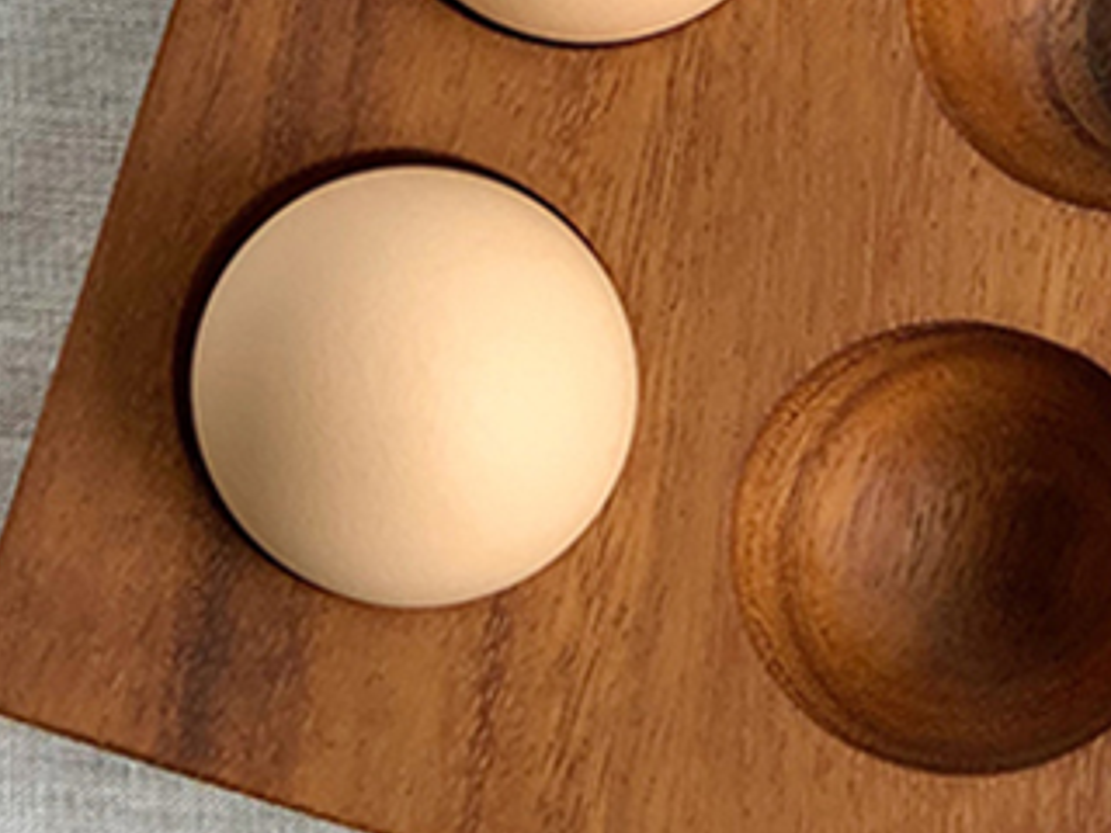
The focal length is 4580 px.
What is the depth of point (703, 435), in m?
0.450
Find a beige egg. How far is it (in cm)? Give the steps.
Location: (414, 386)
Edges: (189, 386), (637, 383)
Size in pixels = sqrt((637 - 189)**2 + (386 - 383)**2) = 448 px
Real size ~ 4.2 cm
Depth = focal length * real size / size in pixels = 4580 * 4.2 / 448 = 42.9 cm
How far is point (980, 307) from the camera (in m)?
0.452
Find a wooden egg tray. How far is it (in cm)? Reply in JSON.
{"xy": [883, 123], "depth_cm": 45.4}
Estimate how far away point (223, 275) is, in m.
0.441
